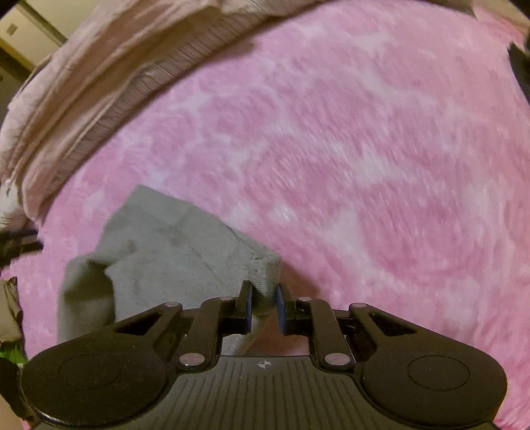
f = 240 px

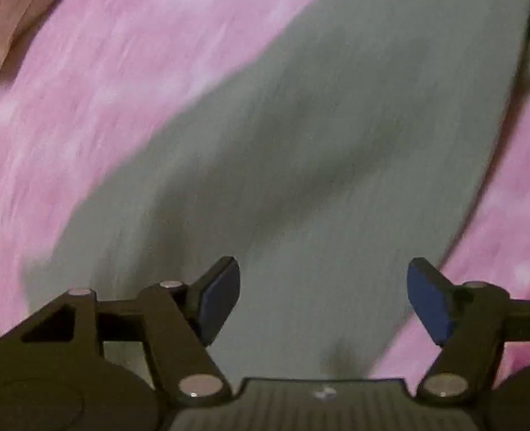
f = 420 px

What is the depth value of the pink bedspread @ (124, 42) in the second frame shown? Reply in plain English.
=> Somewhere near 43.0 centimetres.
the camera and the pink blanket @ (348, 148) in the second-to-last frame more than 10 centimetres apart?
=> Yes.
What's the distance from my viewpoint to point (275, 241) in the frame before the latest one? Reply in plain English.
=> I'd estimate 26.0 centimetres.
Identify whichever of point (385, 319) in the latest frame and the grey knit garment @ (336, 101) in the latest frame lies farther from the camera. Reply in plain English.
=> I'd go with the grey knit garment @ (336, 101) in the latest frame.
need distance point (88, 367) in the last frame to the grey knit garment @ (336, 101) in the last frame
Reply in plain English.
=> About 26.0 centimetres, straight-line.
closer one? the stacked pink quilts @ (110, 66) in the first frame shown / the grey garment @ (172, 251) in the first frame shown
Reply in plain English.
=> That's the grey garment.
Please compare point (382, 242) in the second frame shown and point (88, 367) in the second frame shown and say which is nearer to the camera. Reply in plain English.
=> Closer: point (88, 367) in the second frame shown
